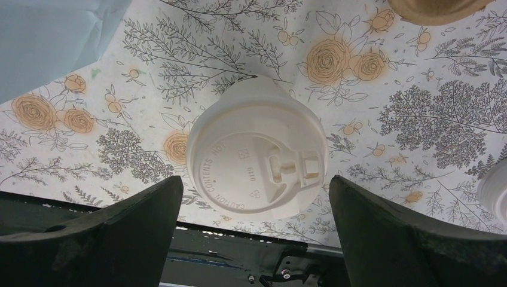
### Tell me the distance from the viewpoint to the white-lidded pale paper cup at <257, 152>. (in inches) A rough figure will do.
6

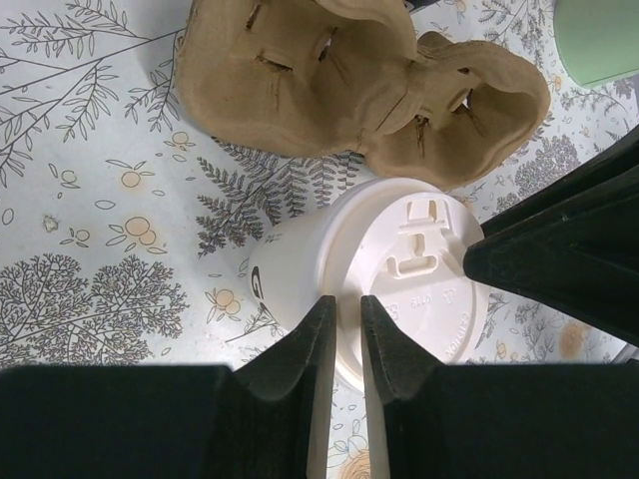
### Tell me the distance from the viewpoint to the lid at <416, 237>. (in inches) A rough figure will do.
7

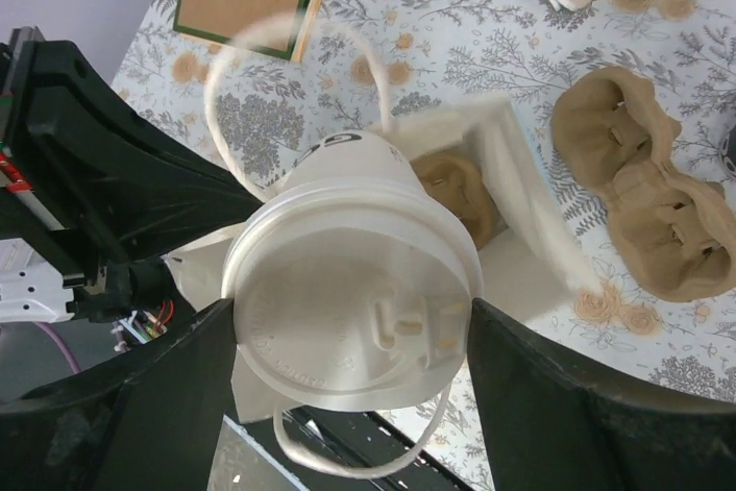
### Tell me the distance from the viewpoint to the white lid at <353, 269>. (in inches) A rough figure will do.
5

